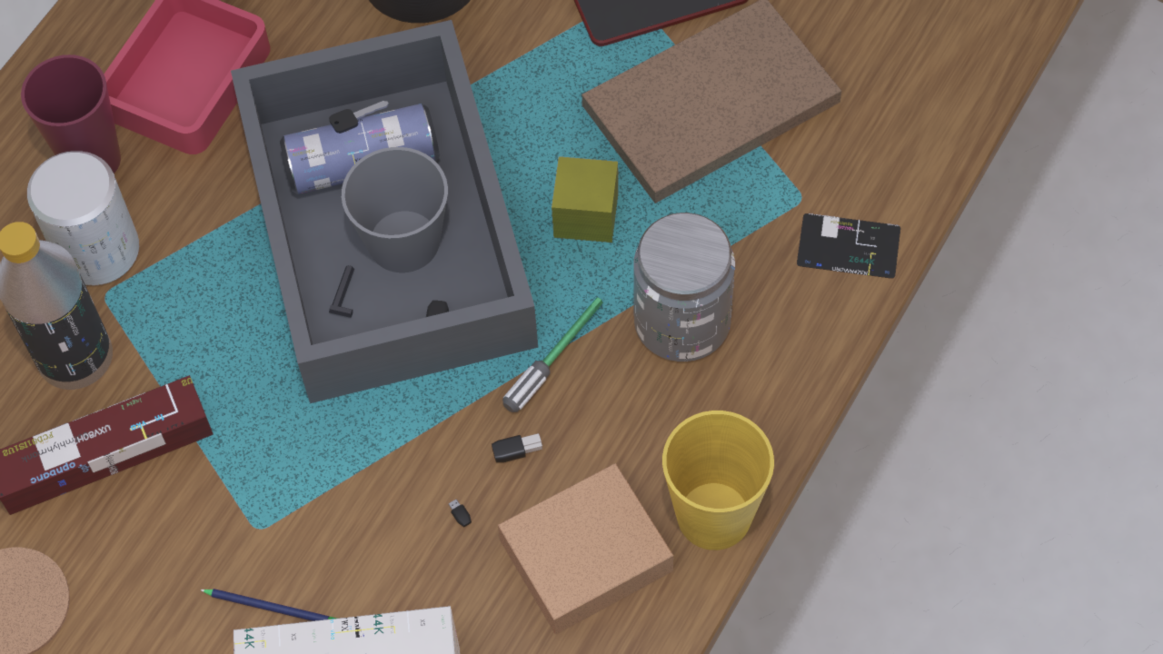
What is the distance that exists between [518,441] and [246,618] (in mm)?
265

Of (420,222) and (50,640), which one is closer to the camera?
(50,640)

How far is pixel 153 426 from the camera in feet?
6.04

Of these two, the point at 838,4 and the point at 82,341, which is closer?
the point at 82,341

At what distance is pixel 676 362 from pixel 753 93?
0.891ft

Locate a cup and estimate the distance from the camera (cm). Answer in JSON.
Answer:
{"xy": [717, 476], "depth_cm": 183.1}

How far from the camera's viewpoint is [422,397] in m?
1.89

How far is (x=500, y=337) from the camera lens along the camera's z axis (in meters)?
1.87

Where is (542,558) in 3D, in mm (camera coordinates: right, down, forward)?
(-31, 185, 1780)

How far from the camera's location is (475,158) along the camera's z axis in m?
1.91

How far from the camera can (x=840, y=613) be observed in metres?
2.53

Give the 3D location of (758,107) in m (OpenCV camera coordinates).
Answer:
(0.158, -0.196, 1.993)

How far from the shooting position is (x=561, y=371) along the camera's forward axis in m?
1.90

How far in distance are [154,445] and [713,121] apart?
1.863 ft

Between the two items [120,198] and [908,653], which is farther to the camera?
[908,653]

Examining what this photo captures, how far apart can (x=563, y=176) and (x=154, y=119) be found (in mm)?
374

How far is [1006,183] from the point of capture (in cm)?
278.6

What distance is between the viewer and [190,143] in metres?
1.99
